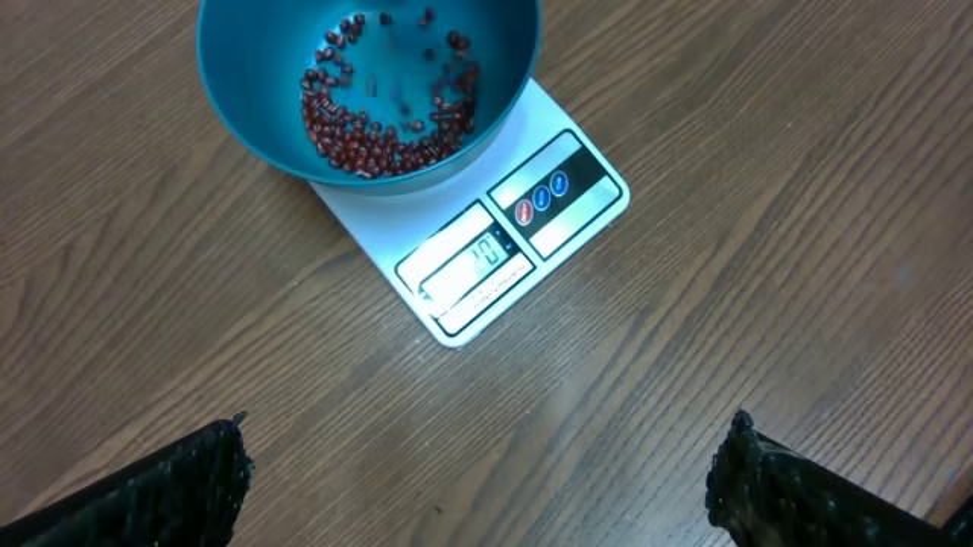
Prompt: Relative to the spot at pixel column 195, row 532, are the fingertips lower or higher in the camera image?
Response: higher

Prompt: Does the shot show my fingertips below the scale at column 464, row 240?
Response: yes

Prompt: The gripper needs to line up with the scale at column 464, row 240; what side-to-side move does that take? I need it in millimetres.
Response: left: 14

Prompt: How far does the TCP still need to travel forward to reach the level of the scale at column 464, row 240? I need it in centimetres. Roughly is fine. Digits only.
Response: 21

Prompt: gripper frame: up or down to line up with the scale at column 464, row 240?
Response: down

